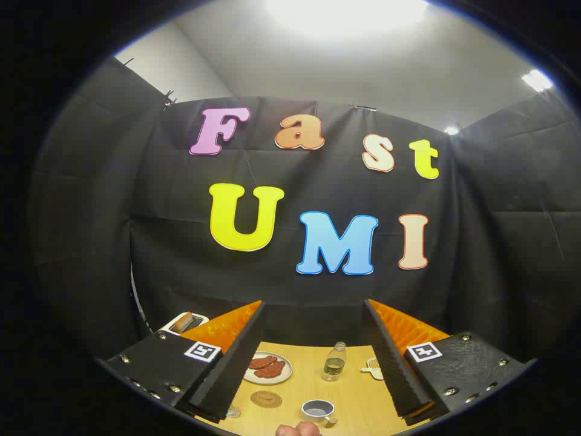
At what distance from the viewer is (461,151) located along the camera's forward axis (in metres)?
0.76

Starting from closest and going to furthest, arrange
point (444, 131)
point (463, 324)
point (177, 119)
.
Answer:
point (463, 324) < point (177, 119) < point (444, 131)

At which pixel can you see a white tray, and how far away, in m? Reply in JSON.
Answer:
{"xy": [187, 322], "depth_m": 0.528}

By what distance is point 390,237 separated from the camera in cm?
79.6

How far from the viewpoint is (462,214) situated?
752 mm

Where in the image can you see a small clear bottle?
[334,361]

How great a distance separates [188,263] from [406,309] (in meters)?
1.05

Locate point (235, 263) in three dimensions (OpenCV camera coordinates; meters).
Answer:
(-0.232, 0.210, 0.784)

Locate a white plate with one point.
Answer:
(284, 373)

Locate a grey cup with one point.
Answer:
(318, 410)

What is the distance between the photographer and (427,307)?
73.5cm

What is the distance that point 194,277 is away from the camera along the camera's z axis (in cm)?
77.7

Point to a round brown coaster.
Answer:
[265,399]

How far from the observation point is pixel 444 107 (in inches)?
55.95

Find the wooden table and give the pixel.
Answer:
(350, 393)

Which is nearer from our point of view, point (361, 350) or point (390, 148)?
point (361, 350)

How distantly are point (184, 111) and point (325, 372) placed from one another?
4.902 feet

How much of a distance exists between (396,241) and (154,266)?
116.0 cm

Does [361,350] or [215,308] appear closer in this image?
[361,350]

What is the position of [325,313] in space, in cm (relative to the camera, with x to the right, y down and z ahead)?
(13.9, 47.0, 75.2)

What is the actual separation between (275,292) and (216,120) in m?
0.98

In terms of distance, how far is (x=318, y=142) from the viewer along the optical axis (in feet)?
2.85

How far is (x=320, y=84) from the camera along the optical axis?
176.9cm
